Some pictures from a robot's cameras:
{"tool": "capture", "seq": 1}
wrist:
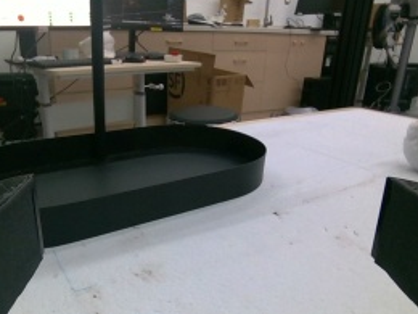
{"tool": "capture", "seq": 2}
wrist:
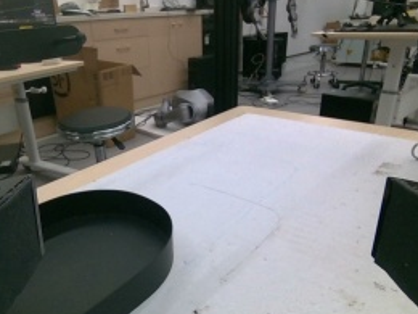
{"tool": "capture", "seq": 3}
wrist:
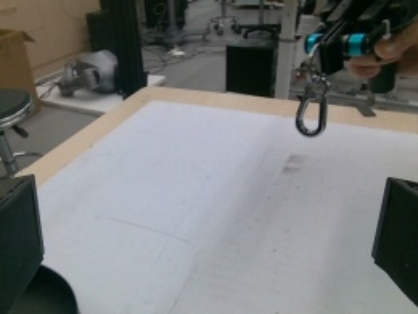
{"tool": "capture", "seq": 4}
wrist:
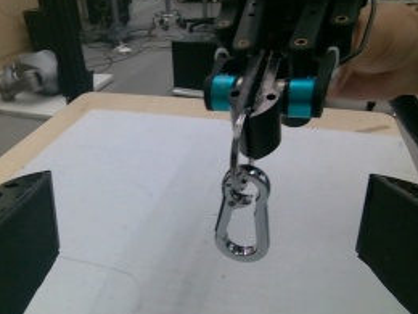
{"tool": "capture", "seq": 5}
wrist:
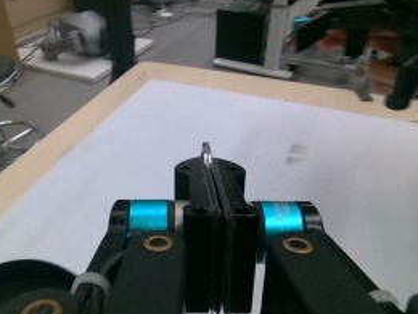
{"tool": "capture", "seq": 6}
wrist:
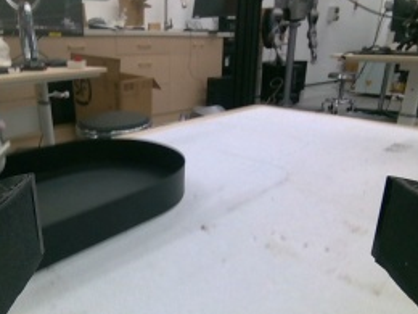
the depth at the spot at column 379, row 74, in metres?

4.676

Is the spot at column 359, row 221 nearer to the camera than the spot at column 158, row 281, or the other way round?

spot at column 158, row 281

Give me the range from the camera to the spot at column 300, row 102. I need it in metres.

4.142

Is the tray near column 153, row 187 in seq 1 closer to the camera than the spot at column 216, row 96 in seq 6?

Yes.

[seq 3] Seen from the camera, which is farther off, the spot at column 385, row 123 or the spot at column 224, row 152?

spot at column 385, row 123

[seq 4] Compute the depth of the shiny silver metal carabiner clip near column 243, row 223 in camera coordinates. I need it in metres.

0.376

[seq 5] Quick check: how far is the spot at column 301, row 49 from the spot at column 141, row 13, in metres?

3.288

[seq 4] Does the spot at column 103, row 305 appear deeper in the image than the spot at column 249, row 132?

Yes.

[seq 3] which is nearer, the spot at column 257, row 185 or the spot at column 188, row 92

spot at column 257, row 185

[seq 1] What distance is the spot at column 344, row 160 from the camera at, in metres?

0.429

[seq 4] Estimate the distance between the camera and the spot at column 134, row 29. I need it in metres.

3.584

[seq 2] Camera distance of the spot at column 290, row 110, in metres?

3.192

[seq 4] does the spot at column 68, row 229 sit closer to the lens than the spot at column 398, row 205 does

No.

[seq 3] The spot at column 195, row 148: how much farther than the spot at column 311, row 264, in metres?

0.186

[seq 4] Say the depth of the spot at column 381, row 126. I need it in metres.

0.576

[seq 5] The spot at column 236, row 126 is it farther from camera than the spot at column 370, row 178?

Yes.

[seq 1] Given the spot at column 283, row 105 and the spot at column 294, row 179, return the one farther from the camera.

spot at column 283, row 105

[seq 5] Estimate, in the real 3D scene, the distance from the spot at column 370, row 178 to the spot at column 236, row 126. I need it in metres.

0.194

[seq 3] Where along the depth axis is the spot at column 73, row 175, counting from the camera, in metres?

0.461

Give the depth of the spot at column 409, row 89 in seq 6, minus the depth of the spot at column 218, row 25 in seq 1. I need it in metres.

-1.066

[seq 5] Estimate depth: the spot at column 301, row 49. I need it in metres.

0.318

